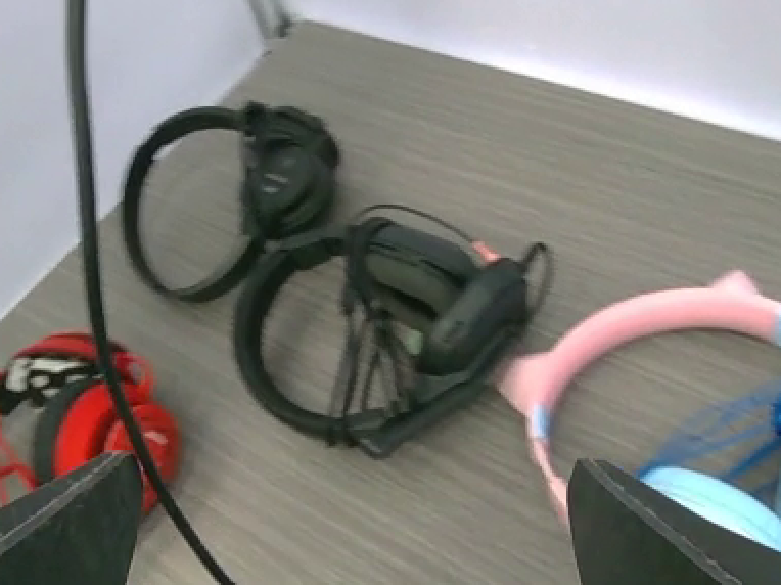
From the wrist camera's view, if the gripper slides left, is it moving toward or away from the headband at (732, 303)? Away from.
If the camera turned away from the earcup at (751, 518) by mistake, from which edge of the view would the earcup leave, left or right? Right.
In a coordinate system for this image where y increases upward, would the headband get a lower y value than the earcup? No.
